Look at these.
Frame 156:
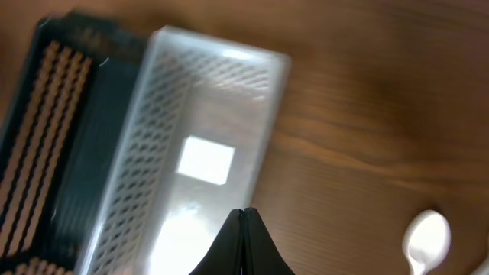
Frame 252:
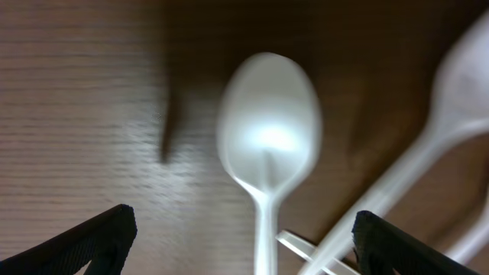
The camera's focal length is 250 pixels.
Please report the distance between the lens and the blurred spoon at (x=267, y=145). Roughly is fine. 4 inches.
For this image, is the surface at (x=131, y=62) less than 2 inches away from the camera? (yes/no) No.
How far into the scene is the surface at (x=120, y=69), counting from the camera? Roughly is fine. 4 inches.
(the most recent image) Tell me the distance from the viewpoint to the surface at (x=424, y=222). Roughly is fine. 5 inches.
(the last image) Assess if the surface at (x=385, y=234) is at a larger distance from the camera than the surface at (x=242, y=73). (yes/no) No.
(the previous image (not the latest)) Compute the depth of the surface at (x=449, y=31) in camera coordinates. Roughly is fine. 11 inches.
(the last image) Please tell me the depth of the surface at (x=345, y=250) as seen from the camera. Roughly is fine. 5 inches.
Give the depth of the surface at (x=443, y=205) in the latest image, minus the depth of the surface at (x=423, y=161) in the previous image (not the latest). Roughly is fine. -6 inches.
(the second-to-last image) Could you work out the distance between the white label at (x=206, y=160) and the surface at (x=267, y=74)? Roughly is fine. 5 inches.
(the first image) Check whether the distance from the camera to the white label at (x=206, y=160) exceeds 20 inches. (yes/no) No.
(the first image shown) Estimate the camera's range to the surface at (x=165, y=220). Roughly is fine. 12 inches.
